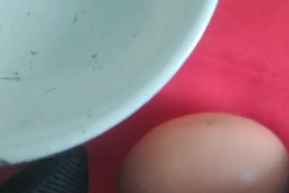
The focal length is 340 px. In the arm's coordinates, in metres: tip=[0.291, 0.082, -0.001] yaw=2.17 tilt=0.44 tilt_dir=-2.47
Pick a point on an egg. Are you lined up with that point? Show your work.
Egg: pixel (204, 180)
Where the gripper would land: (194, 162)
Error right in the picture ≈ 0.003 m
Error up in the picture ≈ 0.001 m
Picture right, in the arm's axes = (cos(yaw), sin(yaw)) = (cos(2.17), sin(2.17)) = (-0.564, 0.826)
Picture up, in the arm's axes = (-sin(yaw), cos(yaw)) = (-0.826, -0.564)
Move = error right × picture right + error up × picture up = 0.003 × (-0.564, 0.826) + 0.001 × (-0.826, -0.564) = (-0.003, 0.002) m
New position = tip + move = (0.291, 0.082) + (-0.003, 0.002) = (0.288, 0.084) m
Distance to move = √((-0.003)² + 0.002²) = 0.004 m
Lined up (within 0.02 m)? 0.004 < 0.02, so yes
